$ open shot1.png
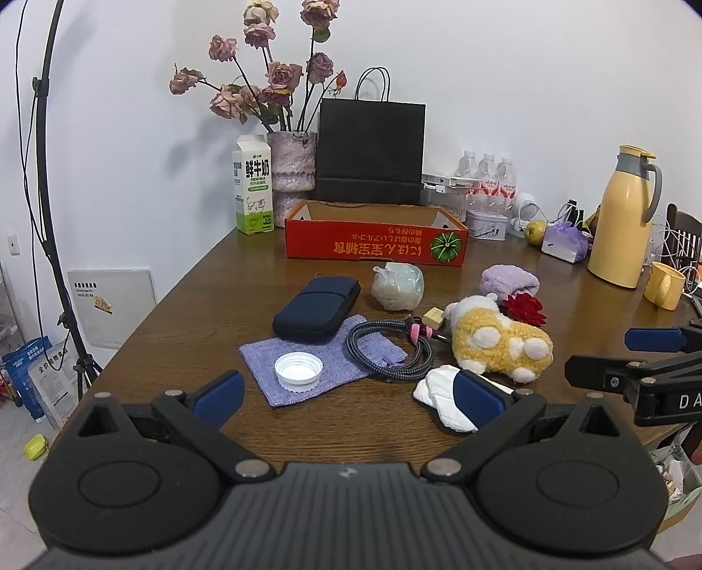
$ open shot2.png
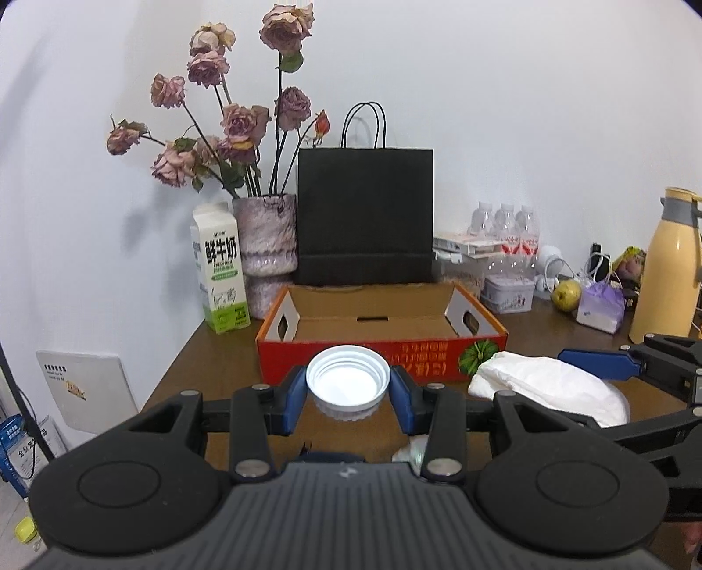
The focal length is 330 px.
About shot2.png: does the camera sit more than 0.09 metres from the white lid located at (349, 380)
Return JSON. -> {"answer": true}
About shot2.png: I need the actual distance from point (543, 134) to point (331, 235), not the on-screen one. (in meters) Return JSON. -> {"answer_m": 0.609}
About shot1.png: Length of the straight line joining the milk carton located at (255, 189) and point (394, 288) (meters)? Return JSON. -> {"answer_m": 0.473}
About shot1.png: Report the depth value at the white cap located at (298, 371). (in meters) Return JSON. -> {"answer_m": 0.269}
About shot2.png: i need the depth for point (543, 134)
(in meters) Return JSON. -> {"answer_m": 0.652}
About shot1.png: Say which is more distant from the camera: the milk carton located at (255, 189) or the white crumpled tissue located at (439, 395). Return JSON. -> {"answer": "milk carton"}
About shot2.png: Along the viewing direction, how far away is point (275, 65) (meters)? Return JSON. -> {"answer_m": 0.573}
